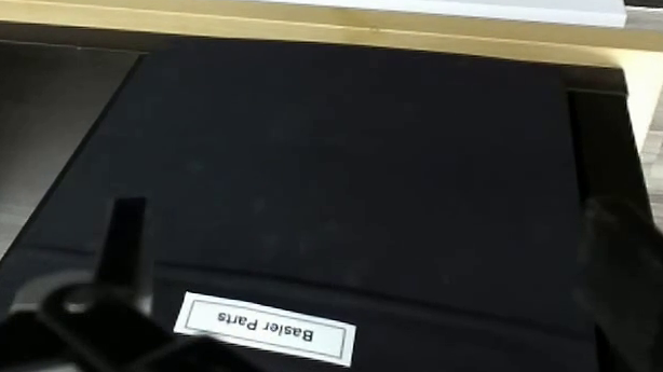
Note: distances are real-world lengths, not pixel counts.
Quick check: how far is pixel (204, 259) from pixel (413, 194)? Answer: approx. 13.8 centimeters
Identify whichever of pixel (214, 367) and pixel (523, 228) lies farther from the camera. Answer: pixel (523, 228)
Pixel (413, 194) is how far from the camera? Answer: approx. 50.3 centimeters
